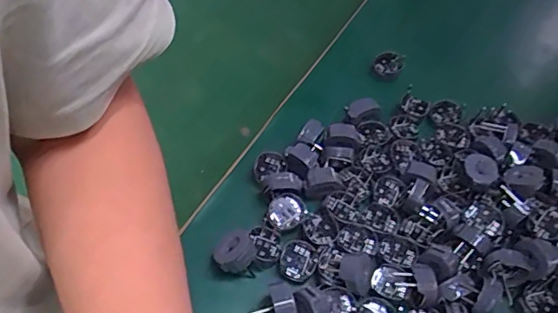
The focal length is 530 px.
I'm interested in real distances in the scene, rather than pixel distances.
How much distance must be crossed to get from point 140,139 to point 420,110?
0.813 ft

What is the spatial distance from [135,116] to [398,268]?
0.688 feet

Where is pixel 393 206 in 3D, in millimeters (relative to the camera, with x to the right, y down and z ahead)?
(87, 38, 409)

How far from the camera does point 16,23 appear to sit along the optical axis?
250 mm

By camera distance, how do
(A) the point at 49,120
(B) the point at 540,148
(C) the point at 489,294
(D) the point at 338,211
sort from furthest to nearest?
(B) the point at 540,148, (D) the point at 338,211, (C) the point at 489,294, (A) the point at 49,120

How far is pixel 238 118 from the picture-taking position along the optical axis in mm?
1409

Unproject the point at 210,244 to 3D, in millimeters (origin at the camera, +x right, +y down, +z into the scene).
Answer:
(-47, 61, 367)

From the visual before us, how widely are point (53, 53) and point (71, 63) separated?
12 millimetres

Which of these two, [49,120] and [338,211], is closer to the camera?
[49,120]

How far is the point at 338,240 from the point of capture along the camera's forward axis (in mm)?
386

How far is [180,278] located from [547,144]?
1.052 feet

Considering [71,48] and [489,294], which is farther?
[489,294]

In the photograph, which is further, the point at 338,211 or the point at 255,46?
the point at 255,46

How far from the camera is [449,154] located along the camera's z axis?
17.31 inches

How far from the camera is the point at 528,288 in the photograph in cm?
37.7

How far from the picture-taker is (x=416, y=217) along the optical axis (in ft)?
1.32

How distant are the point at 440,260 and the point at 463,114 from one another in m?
0.15

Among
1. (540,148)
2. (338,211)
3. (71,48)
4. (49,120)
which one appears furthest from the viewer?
(540,148)

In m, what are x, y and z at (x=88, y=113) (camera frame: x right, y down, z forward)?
(-0.113, -0.026, 0.313)

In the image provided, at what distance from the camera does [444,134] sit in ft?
1.50

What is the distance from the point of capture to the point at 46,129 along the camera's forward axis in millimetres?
311

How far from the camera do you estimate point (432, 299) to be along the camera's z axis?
0.36 metres

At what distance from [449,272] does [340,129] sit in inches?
5.36
